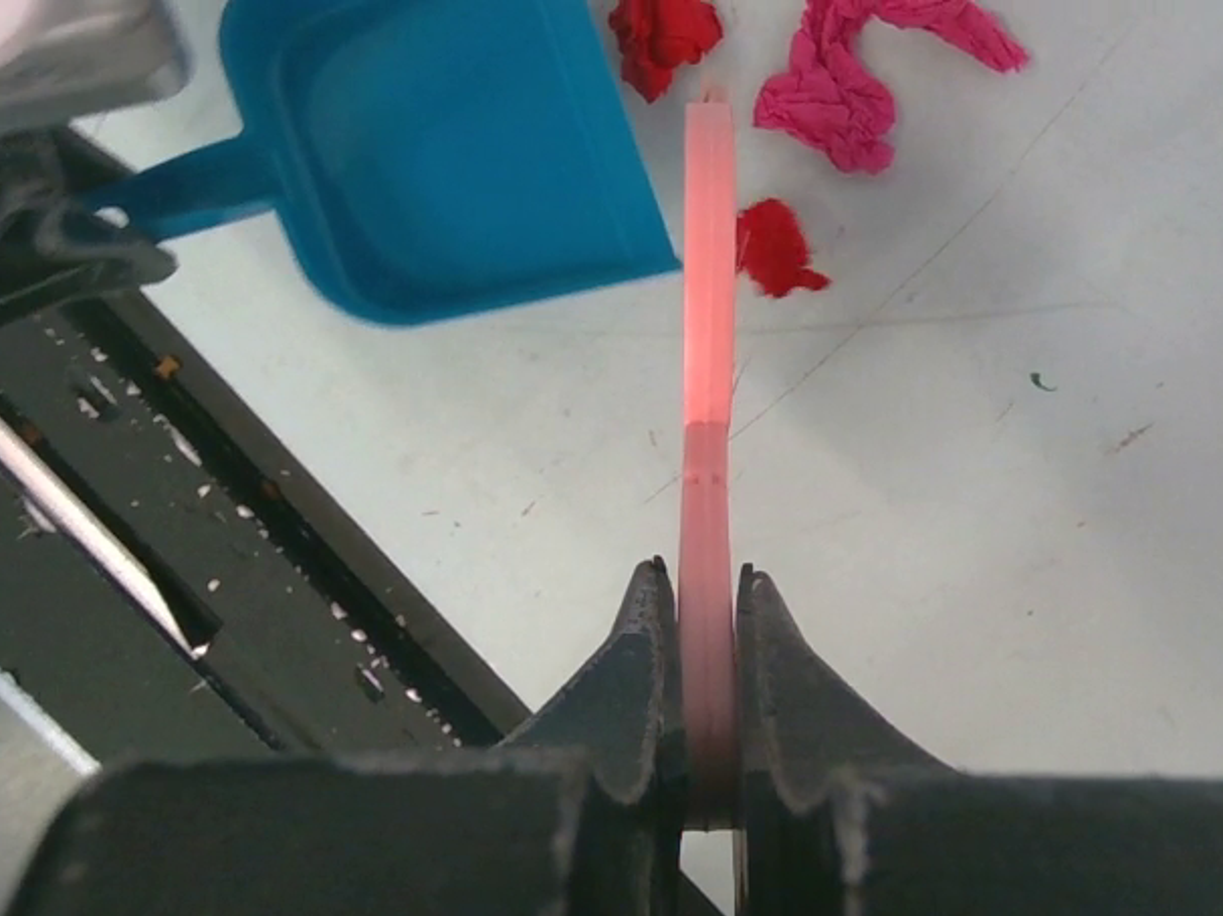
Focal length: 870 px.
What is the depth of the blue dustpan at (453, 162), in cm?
25.5
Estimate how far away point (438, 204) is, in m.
0.275
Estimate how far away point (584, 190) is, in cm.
27.1
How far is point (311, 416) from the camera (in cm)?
34.4
